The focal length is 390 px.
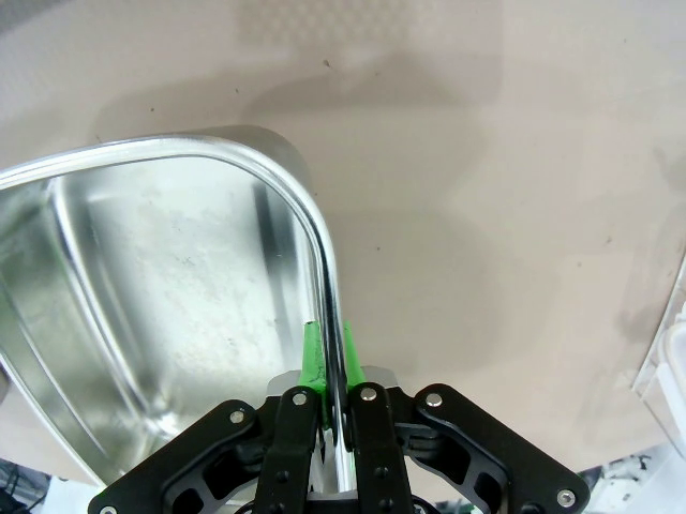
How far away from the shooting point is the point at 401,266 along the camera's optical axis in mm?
213

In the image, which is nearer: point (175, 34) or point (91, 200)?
point (175, 34)

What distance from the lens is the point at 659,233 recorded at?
0.670ft

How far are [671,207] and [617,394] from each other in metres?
0.181

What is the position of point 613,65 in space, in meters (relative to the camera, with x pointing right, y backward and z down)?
(0.150, -0.156, -0.109)

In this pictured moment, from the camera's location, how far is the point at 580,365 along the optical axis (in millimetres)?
256

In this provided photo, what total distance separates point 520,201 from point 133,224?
213 millimetres

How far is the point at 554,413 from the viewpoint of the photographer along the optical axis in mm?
283

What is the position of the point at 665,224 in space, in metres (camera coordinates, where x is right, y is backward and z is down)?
(0.222, -0.201, -0.027)

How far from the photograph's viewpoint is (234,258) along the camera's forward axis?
20.6 cm

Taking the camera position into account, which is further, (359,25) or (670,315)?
(670,315)

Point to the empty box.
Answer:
(214, 140)

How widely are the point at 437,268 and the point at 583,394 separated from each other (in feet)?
0.644

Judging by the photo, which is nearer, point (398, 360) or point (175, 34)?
point (175, 34)

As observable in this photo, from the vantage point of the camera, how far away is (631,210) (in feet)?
0.645

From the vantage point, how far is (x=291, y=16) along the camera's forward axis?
5.97 inches

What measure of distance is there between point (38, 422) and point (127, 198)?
1.005 ft

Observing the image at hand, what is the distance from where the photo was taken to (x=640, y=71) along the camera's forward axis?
156 millimetres
